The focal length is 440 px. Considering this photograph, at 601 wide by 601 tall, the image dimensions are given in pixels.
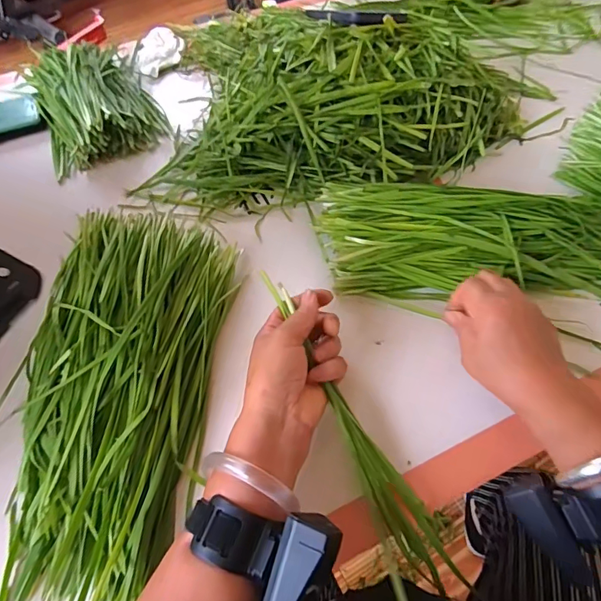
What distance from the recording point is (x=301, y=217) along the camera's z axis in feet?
1.66

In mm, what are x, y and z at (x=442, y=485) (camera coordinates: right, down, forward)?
(114, 149, 357)

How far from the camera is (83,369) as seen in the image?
14.21 inches

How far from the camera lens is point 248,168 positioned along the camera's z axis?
0.54m

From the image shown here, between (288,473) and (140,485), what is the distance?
113 millimetres

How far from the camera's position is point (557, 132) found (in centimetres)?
57.2

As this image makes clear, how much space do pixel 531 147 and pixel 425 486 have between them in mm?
447

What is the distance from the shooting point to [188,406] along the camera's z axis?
1.234 feet

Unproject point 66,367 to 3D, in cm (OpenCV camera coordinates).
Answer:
(-19.2, 5.5, 36.4)

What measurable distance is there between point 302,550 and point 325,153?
396 millimetres

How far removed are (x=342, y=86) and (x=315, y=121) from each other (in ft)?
0.17

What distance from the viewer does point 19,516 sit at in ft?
1.11

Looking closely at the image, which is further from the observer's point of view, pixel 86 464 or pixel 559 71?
pixel 559 71

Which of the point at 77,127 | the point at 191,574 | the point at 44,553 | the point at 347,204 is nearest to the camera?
the point at 191,574

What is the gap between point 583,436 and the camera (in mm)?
303

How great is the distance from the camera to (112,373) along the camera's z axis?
36.3 cm

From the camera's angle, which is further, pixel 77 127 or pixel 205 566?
pixel 77 127

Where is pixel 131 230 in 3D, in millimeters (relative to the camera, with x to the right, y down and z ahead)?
(-169, -71, 445)

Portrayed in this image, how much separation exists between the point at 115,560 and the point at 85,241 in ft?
0.90

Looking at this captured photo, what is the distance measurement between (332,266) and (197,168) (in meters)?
0.22

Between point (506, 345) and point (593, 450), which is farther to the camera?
point (506, 345)

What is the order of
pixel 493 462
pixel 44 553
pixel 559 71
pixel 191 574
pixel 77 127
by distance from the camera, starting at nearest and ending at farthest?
1. pixel 191 574
2. pixel 44 553
3. pixel 493 462
4. pixel 77 127
5. pixel 559 71

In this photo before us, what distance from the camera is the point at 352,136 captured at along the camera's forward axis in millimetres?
490
